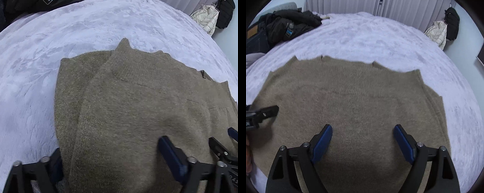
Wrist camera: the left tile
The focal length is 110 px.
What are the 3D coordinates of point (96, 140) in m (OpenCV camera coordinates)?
(-0.019, 0.037, 0.089)

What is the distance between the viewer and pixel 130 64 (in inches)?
5.65

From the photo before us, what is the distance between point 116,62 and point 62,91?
74 mm

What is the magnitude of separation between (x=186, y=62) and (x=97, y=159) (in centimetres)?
26.0

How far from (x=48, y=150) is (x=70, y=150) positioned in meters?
0.026

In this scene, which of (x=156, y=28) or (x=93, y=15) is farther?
(x=156, y=28)

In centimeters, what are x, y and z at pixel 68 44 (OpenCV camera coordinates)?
(-8.2, -8.6, 15.6)

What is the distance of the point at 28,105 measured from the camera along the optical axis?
97 millimetres

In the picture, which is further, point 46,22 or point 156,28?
point 156,28

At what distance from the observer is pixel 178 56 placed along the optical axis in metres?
0.217

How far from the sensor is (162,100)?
0.419ft

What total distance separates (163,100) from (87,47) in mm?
135

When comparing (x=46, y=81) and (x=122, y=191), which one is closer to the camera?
(x=122, y=191)

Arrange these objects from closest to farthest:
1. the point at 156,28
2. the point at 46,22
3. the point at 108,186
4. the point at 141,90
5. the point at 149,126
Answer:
the point at 108,186 < the point at 149,126 < the point at 141,90 < the point at 46,22 < the point at 156,28

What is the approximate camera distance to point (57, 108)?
0.307ft

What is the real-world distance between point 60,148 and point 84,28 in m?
0.211

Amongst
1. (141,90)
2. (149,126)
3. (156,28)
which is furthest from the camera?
(156,28)

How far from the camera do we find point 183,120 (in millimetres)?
120

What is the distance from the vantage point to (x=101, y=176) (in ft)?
0.250

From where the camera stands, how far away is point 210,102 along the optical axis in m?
0.169

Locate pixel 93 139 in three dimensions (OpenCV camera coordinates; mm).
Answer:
(-22, 37, 89)

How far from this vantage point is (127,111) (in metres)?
0.109

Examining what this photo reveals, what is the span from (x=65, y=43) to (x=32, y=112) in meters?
0.123
